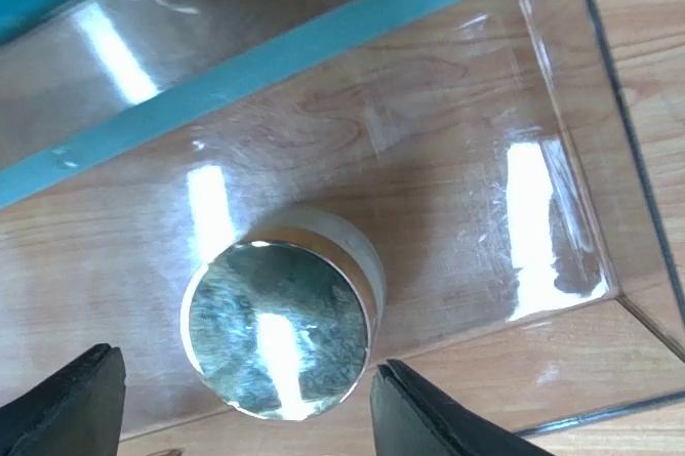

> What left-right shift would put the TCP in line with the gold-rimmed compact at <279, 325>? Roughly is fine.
Right by 1 centimeter
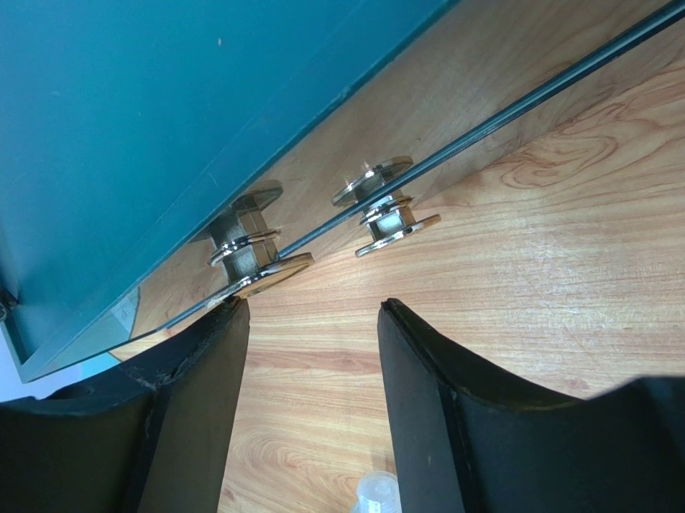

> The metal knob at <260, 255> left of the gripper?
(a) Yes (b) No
(a)
